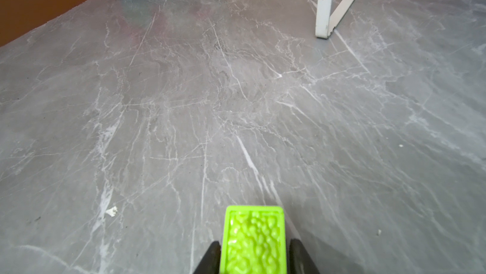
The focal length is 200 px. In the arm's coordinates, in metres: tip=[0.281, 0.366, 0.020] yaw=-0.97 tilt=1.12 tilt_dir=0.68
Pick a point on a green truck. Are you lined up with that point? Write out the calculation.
Green truck: at (254, 256)
Spot straight below the gripper: (257, 251)
Gap right in the picture ≈ 0.002 m
Gap up in the picture ≈ -0.005 m
Picture right, in the arm's axes = (cos(yaw), sin(yaw)) = (cos(-0.97), sin(-0.97)) = (0.565, -0.825)
Picture up, in the arm's axes = (-sin(yaw), cos(yaw)) = (0.825, 0.565)
Move = gap right * picture right + gap up * picture up = 0.002 * (0.565, -0.825) + (-0.005) * (0.825, 0.565) = (-0.003, -0.004) m
Goal = tip + move = (0.281, 0.366) + (-0.003, -0.004) = (0.278, 0.362) m
Length of the move = sqrt((-0.003)^2 + (-0.004)^2) = 0.005 m
Lined up (within 0.02 m)? 0.005 < 0.02, so yes
